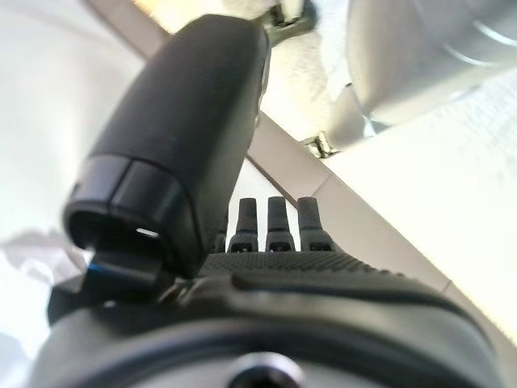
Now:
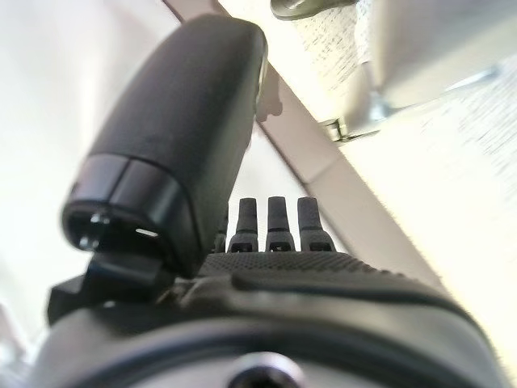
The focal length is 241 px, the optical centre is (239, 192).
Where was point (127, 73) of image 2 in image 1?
[97, 122]
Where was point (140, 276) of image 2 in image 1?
on the gripper
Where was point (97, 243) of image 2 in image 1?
on the gripper
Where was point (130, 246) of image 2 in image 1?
on the gripper
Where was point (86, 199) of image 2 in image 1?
on the gripper
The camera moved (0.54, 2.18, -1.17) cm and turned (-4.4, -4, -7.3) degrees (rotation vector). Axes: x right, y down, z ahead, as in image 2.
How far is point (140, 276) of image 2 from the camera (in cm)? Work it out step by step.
Same point in image 1: it moves with the camera, so can't triangulate
Depth ≈ 4.9 cm
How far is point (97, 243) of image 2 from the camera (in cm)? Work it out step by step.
Same point in image 1: it moves with the camera, so can't triangulate
Depth ≈ 5.2 cm
